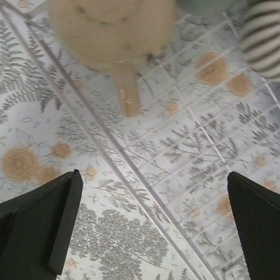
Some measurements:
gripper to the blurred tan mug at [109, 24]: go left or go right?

Left.

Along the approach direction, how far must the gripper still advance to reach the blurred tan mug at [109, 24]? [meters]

Around 0.086 meters.

